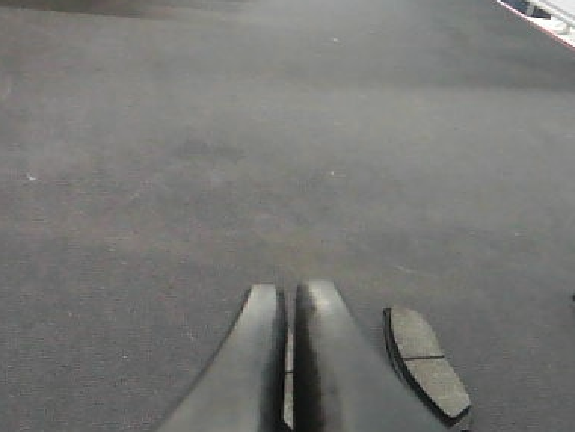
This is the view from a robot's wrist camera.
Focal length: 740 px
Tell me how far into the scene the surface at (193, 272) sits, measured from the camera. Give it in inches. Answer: 22.0 in
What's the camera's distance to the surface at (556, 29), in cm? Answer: 139.7 cm
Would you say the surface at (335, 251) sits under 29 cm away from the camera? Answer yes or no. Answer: No
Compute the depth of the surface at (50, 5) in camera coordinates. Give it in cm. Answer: 98.5 cm
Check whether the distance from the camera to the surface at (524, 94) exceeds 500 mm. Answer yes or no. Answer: Yes
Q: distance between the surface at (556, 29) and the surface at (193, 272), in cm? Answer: 109.7 cm
